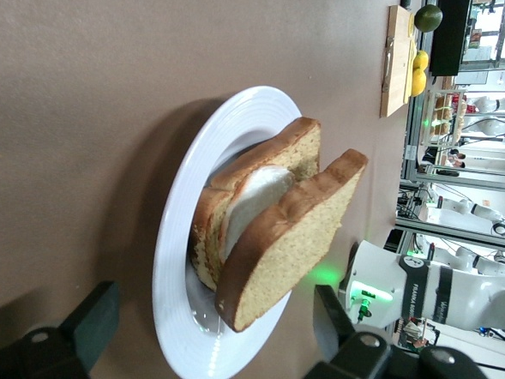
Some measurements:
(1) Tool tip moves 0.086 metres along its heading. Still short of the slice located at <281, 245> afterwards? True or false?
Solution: false
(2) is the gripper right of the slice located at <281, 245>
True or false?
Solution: false
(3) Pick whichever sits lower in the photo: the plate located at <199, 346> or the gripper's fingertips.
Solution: In the photo, the plate located at <199, 346> appears lower than the gripper's fingertips.
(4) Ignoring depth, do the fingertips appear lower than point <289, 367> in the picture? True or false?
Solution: False.
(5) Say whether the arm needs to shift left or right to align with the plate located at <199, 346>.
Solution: That's left.
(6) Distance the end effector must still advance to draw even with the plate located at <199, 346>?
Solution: Roughly 5 centimetres ahead of the tips.
